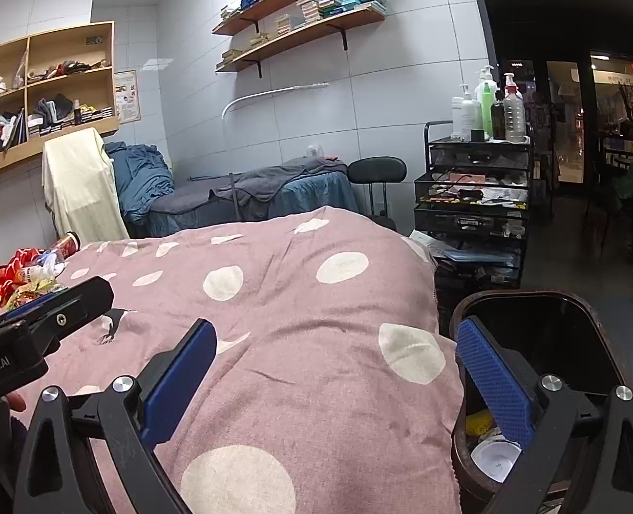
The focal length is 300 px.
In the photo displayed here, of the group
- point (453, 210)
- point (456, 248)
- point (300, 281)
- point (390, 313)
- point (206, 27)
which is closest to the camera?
point (390, 313)

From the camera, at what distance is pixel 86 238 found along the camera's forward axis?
1360mm

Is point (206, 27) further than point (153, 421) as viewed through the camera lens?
Yes

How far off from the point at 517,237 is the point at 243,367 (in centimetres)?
72.2

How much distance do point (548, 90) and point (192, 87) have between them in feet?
13.839

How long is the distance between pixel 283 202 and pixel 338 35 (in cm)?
101.2

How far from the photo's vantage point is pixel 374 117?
4.594 feet

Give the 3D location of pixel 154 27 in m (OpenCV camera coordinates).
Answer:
(-1.922, -2.546, 2.295)

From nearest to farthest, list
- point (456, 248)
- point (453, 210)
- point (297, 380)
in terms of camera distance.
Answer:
point (297, 380) → point (453, 210) → point (456, 248)

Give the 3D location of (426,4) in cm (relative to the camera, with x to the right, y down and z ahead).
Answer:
(49.5, -117.6, 95.8)

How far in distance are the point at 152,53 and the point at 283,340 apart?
362.8 cm

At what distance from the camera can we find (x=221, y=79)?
1972 mm

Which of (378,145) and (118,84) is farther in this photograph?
(118,84)

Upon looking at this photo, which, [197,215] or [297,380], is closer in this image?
[297,380]

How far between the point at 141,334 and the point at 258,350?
0.165m

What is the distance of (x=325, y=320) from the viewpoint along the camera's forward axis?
0.273m

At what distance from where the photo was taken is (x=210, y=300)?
42.9cm

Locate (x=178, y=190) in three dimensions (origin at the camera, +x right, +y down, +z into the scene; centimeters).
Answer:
(-102.2, -47.3, 200.3)

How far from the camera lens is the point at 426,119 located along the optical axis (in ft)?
4.075

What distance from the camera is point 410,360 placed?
0.237 meters

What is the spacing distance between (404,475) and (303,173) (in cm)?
125.0

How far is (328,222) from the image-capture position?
0.537 meters

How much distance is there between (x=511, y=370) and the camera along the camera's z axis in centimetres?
7.3
